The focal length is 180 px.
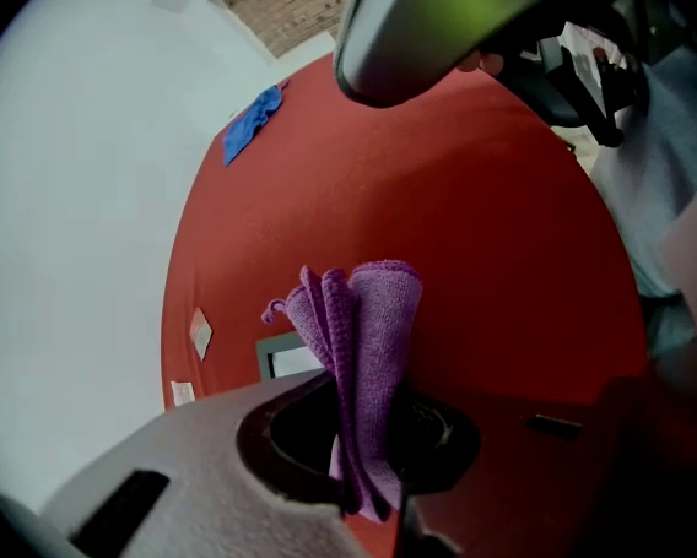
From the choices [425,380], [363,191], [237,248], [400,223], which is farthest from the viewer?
[237,248]

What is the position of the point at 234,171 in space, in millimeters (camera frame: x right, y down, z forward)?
(-255, -241, 344)

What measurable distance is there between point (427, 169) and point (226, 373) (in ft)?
1.101

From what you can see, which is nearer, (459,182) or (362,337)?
(362,337)

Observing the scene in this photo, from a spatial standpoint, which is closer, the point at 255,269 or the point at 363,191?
the point at 363,191

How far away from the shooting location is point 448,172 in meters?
0.138

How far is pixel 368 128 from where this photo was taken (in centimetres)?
19.5

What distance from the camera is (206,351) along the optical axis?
240 mm

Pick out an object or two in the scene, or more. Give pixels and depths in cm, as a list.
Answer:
- cloth (371, 321): 7.8 cm

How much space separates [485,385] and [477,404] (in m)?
0.014

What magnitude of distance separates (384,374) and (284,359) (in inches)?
4.61

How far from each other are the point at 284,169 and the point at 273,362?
26.2cm

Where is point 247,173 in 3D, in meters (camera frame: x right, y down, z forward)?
(-0.199, -0.206, 0.308)

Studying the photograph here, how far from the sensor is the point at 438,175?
0.142 metres

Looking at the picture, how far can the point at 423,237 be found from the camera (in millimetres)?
137

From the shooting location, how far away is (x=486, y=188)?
0.397ft

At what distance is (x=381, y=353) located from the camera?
0.240 feet

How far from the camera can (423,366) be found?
0.116m
